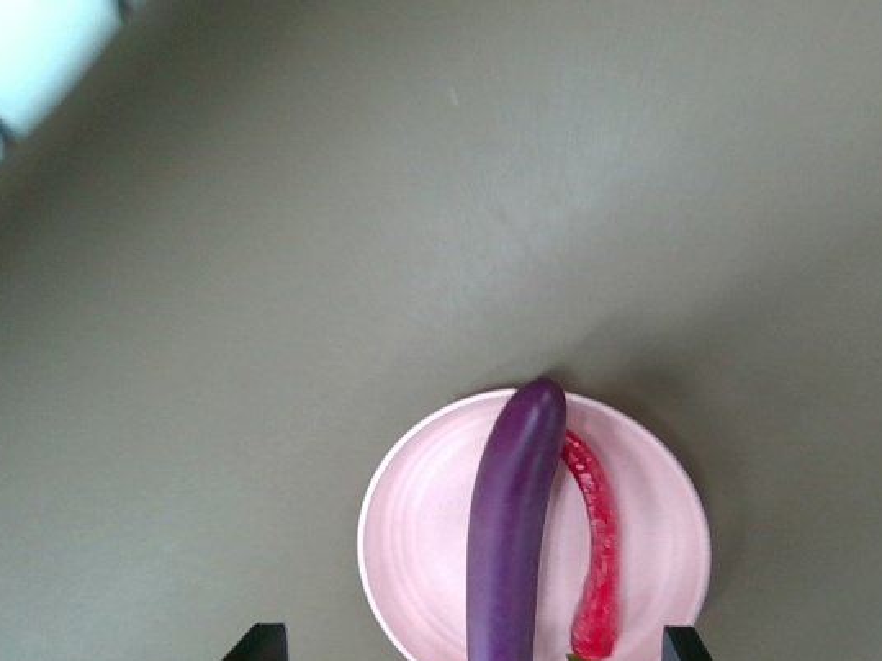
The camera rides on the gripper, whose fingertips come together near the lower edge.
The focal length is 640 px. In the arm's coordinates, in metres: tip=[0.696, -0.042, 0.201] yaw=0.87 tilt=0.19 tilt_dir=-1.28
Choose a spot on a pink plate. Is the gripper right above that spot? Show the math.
Pink plate: pixel (416, 506)
Going straight down, the gripper lands at: (526, 455)
Offset right in the image ≈ -0.071 m
Offset up in the image ≈ -0.051 m
Image right, in the arm's axes = (cos(yaw), sin(yaw)) = (cos(0.87), sin(0.87)) = (0.645, 0.764)
Image up, in the arm's axes = (-sin(yaw), cos(yaw)) = (-0.764, 0.645)
Move = offset right × image right + offset up × image up = -0.071 × (0.645, 0.764) + (-0.051) × (-0.764, 0.645) = (-0.007, -0.087) m
New position = tip + move = (0.696, -0.042) + (-0.007, -0.087) = (0.689, -0.129) m
Distance to move = √((-0.007)² + (-0.087)²) = 0.087 m
Lined up (within 0.02 m)? 0.087 ≥ 0.02, so no
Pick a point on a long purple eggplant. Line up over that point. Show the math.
Long purple eggplant: pixel (521, 454)
Going straight down, the gripper lands at: (526, 455)
Offset right in the image ≈ -0.002 m
Offset up in the image ≈ 0.001 m
Image right, in the arm's axes = (cos(yaw), sin(yaw)) = (cos(0.87), sin(0.87)) = (0.645, 0.764)
Image up, in the arm's axes = (-sin(yaw), cos(yaw)) = (-0.764, 0.645)
Move = offset right × image right + offset up × image up = -0.002 × (0.645, 0.764) + 0.001 × (-0.764, 0.645) = (-0.002, -0.001) m
New position = tip + move = (0.696, -0.042) + (-0.002, -0.001) = (0.694, -0.043) m
Distance to move = √((-0.002)² + (-0.001)²) = 0.002 m
Lined up before the move (within 0.02 m)? 0.002 < 0.02, so yes
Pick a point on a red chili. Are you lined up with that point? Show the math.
Red chili: pixel (594, 634)
Going straight down, the gripper lands at: (526, 455)
Offset right in the image ≈ 0.035 m
Offset up in the image ≈ -0.120 m
Image right, in the arm's axes = (cos(yaw), sin(yaw)) = (cos(0.87), sin(0.87)) = (0.645, 0.764)
Image up, in the arm's axes = (-sin(yaw), cos(yaw)) = (-0.764, 0.645)
Move = offset right × image right + offset up × image up = 0.035 × (0.645, 0.764) + (-0.120) × (-0.764, 0.645) = (0.114, -0.051) m
New position = tip + move = (0.696, -0.042) + (0.114, -0.051) = (0.810, -0.093) m
Distance to move = √(0.114² + (-0.051)²) = 0.125 m
Lined up (within 0.02 m)? 0.125 ≥ 0.02, so no
